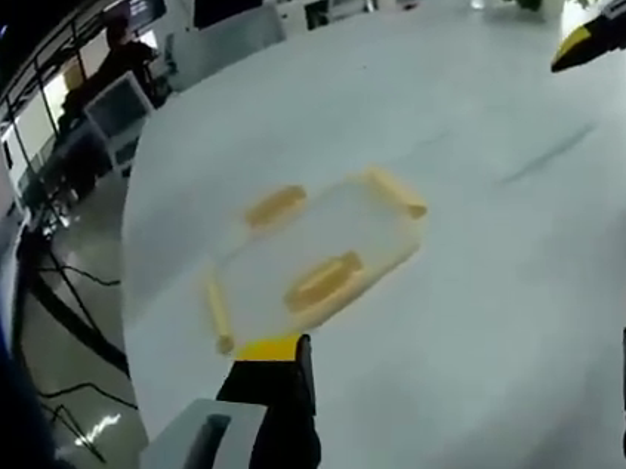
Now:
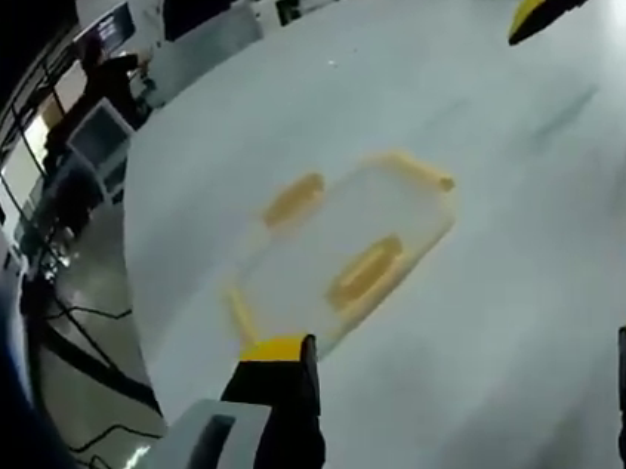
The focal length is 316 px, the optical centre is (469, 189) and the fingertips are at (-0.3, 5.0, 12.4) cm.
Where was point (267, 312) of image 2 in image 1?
[236, 305]
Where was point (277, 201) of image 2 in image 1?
[261, 205]
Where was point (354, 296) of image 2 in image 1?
[311, 302]
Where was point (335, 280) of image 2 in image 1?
[294, 285]
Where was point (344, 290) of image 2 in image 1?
[300, 295]
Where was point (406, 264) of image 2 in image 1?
[365, 280]
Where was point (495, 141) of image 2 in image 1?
[476, 173]
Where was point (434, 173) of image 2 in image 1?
[407, 199]
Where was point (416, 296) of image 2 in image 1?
[374, 310]
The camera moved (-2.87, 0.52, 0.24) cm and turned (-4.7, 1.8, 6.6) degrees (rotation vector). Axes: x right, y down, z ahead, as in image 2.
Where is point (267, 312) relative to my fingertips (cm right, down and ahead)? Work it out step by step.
Match in image 1: (236, 305)
Lens distortion: too large to triangulate
Depth by eye ≈ 18.3 cm
Right of the camera ≈ -14.9 cm
Down from the camera ≈ 9.0 cm
Offset = (right, down, depth) - fingertips = (-14.9, 9.0, 18.3) - (-0.3, 5.0, 12.4) = (-14.6, 4.0, 5.9) cm
Between the fingers? no
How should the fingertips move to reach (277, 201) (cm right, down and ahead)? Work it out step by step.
Match in image 1: (261, 205)
Lens distortion: too large to triangulate
Depth by eye ≈ 20.9 cm
Right of the camera ≈ -14.7 cm
Down from the camera ≈ 0.9 cm
Offset = (right, down, depth) - fingertips = (-14.7, 0.9, 20.9) - (-0.3, 5.0, 12.4) = (-14.4, -4.1, 8.5) cm
Between the fingers? no
